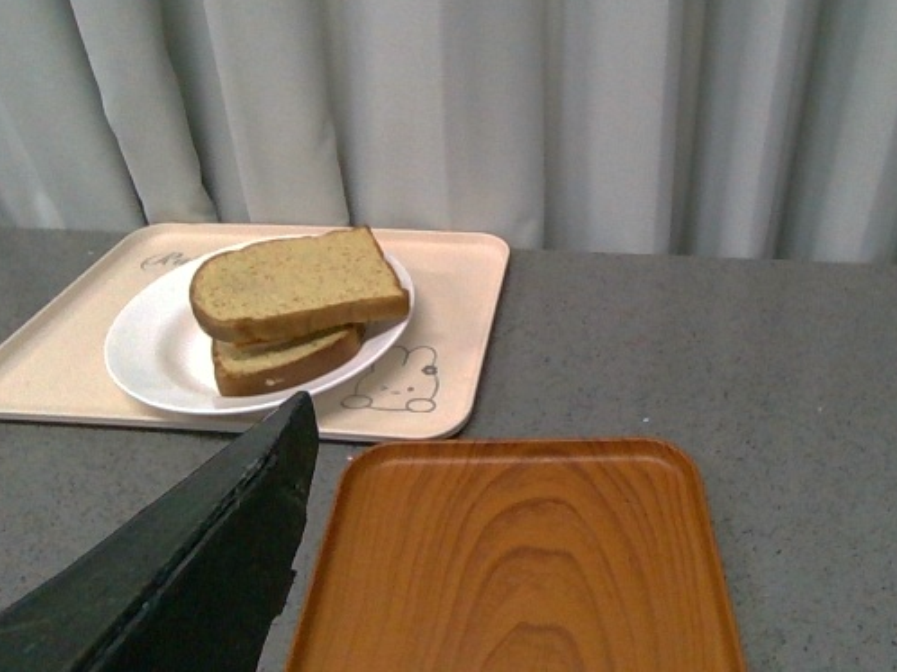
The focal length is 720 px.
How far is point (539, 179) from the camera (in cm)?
66.4
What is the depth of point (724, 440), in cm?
47.5
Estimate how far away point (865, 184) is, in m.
0.64
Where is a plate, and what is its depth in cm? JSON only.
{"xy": [155, 348], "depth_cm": 55.5}
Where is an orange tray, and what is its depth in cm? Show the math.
Location: (476, 555)
Edge pixels: (319, 554), (717, 554)
Size in the image = 717 - 319 = 398 px
Physical size ≈ 22.0 cm
Depth = focal length * physical size / size in the image = 720 * 22.0 / 398 = 39.8 cm
